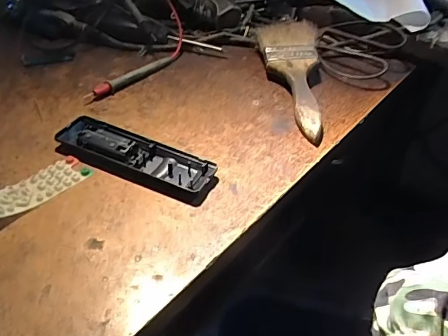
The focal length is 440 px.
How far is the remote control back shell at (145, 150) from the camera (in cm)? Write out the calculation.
Edge pixels: (64, 127), (209, 181)
Physical size parallel to the image plane ≈ 13.3 cm
Apparent size = √((209 - 64)² + (181 - 127)²) = 155 px
Depth = focal length × physical size / apparent size = 440 × 13.3 / 155 = 37.8 cm
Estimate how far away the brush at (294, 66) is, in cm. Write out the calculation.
Edge pixels: (307, 20), (314, 145)
Physical size parallel to the image plane ≈ 13.8 cm
Apparent size = √((314 - 307)² + (145 - 20)²) = 125 px
Depth = focal length × physical size / apparent size = 440 × 13.8 / 125 = 48.6 cm
